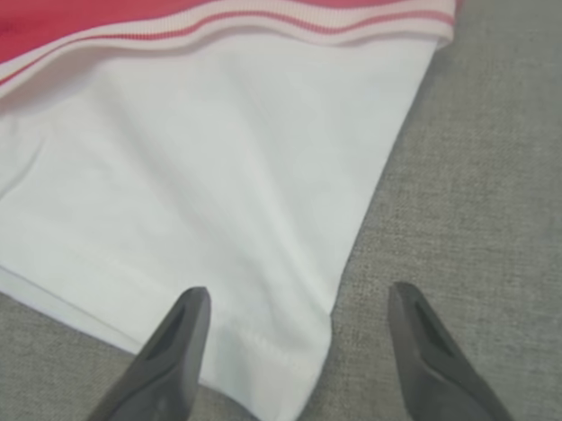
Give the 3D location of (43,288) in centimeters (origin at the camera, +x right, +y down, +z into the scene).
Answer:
(-7.5, 2.5, 13.9)

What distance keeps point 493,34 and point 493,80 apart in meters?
0.02

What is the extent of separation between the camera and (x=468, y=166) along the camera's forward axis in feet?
0.43

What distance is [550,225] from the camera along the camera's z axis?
0.12 meters

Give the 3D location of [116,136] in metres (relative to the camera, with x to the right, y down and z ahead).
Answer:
(-0.056, -0.024, 0.155)

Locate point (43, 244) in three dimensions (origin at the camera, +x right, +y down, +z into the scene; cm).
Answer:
(-7.7, 1.1, 14.4)

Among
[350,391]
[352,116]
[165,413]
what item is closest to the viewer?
[165,413]

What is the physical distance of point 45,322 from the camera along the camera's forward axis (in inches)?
5.54

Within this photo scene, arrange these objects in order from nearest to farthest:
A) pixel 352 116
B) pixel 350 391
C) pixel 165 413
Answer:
pixel 165 413 < pixel 350 391 < pixel 352 116

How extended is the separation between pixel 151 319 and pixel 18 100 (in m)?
0.09

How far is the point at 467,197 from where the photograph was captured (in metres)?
0.13

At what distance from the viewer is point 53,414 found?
0.428ft

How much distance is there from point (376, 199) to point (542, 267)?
0.163 ft

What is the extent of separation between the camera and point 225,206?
138mm

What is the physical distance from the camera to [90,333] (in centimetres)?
13.5

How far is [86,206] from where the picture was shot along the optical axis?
0.487ft

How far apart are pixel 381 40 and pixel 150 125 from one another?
0.260ft

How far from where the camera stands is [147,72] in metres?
0.16

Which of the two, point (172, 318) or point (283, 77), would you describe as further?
point (283, 77)

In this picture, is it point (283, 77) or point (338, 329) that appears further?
point (283, 77)

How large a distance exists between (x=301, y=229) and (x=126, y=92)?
0.08 m

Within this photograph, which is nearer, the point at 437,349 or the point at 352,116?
the point at 437,349

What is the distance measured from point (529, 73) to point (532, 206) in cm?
4.7
